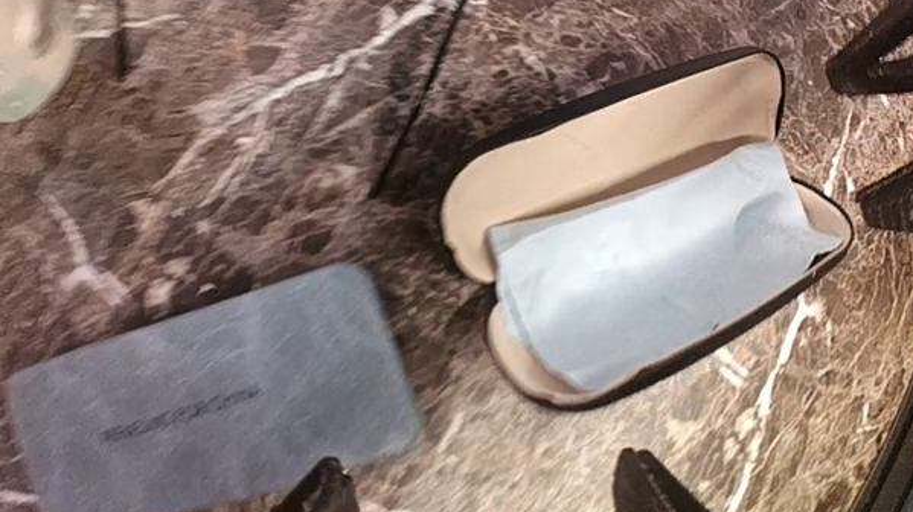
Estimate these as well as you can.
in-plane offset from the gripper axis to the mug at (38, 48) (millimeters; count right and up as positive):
[-200, 81]
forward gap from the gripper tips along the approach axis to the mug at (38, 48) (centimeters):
12.2
